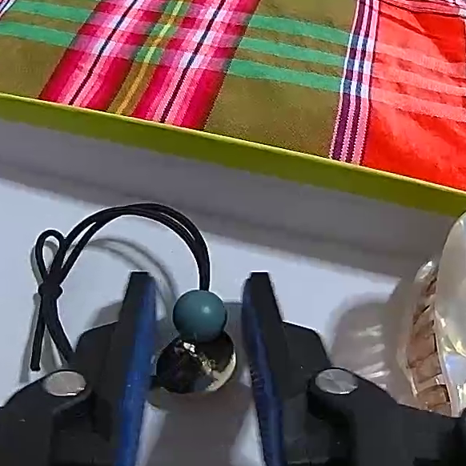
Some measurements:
- Is the claim 'the black elastic is not on the right side of the photo' correct?
- Yes
- If a cursor that belongs on the black elastic sat on the teal bead located at (196,313) instead, which way would it be off, left or right?
- Right
- Dragging the plaid cloth located at (379,74) to the left in the image: toward the centre or away from the centre?
- Toward the centre
